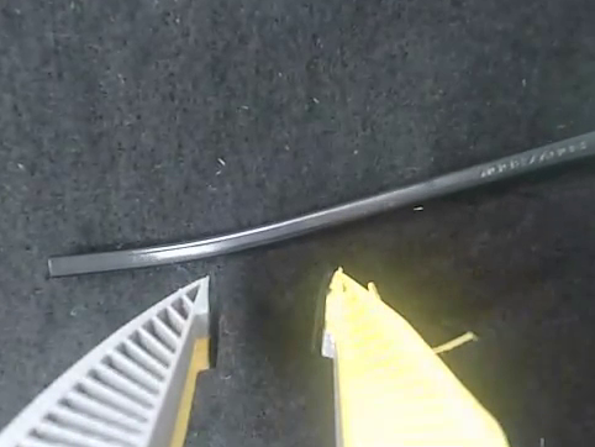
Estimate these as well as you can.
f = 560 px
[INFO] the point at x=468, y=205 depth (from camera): 126 mm
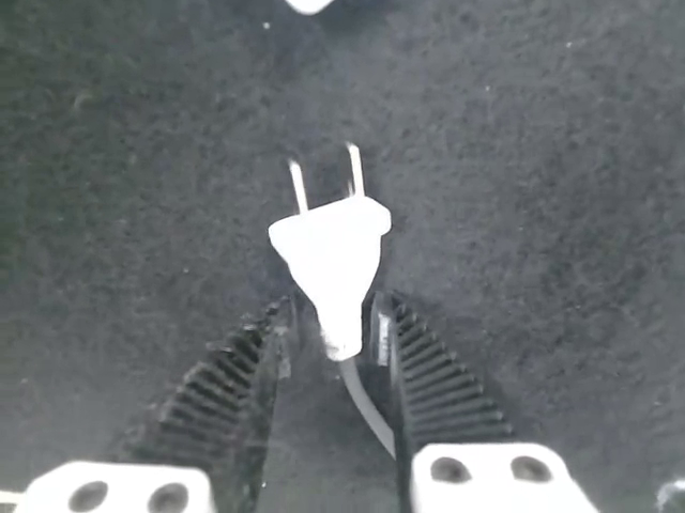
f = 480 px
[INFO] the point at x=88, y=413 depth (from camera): 129 mm
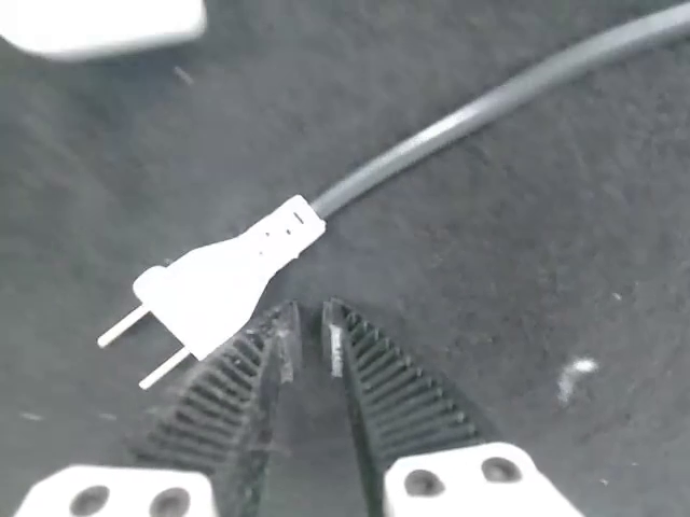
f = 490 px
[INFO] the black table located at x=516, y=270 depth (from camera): 127 mm
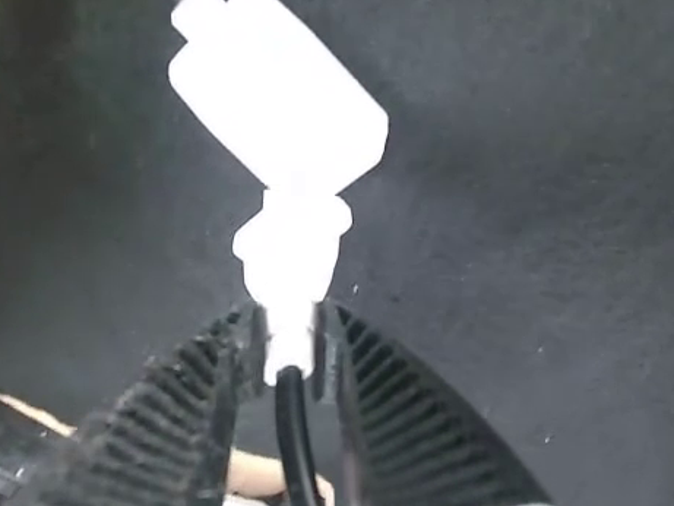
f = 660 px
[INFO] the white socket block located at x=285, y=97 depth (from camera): 144 mm
